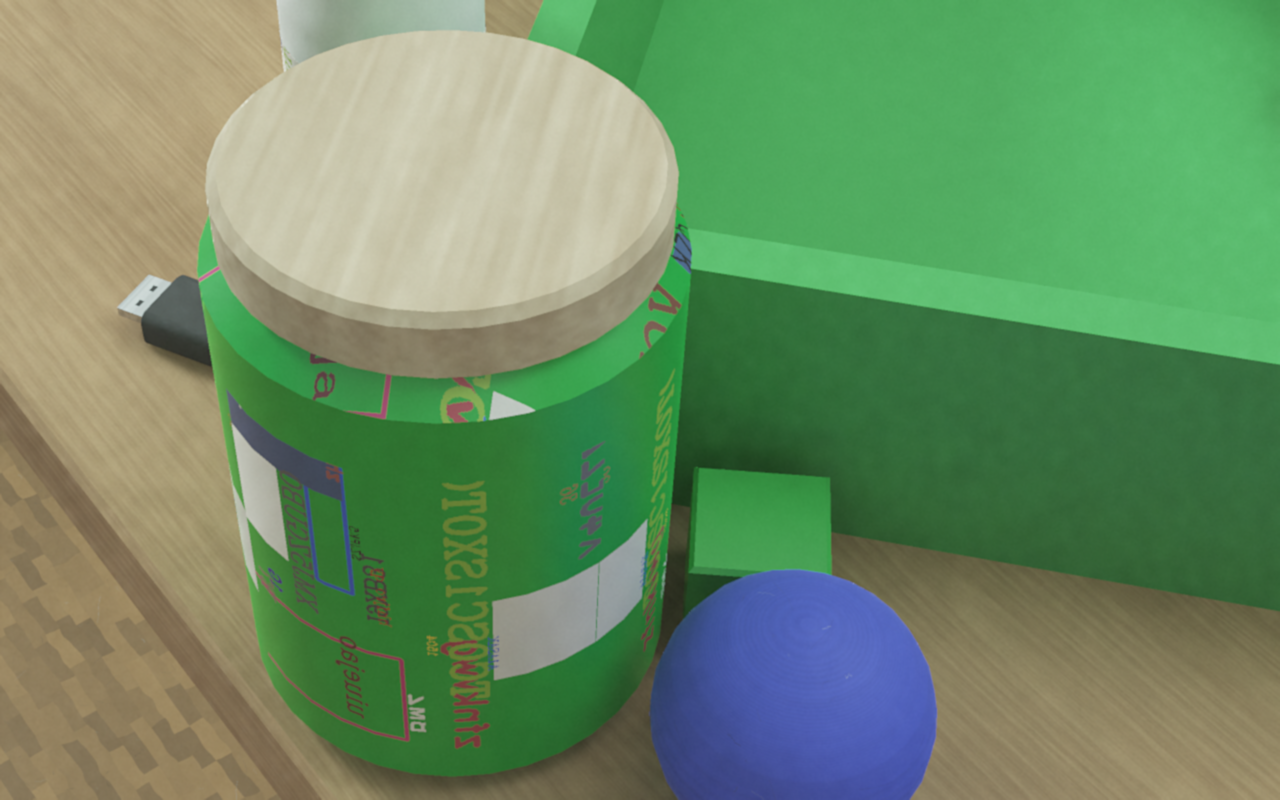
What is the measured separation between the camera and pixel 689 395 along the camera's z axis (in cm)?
42.1

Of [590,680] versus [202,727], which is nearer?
[590,680]

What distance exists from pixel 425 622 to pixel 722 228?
0.199 meters

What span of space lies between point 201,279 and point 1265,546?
241mm

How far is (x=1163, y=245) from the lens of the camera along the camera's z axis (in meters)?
0.519

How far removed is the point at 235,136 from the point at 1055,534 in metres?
0.209

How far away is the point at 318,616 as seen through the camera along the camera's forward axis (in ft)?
1.175

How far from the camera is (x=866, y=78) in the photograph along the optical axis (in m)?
0.568

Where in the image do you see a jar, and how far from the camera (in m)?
(449, 390), 0.311 m

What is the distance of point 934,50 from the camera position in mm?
580

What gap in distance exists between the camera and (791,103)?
0.557 meters

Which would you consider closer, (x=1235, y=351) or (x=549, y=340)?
(x=549, y=340)

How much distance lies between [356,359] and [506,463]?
0.032 meters

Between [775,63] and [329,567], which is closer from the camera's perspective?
[329,567]

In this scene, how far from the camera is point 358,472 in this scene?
1.056 feet

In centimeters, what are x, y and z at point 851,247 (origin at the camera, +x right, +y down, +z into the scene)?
(5.8, -4.2, 51.2)

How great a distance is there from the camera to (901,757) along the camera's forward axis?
352 millimetres

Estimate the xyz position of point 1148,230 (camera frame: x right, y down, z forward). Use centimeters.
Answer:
(14.2, -4.7, 52.3)
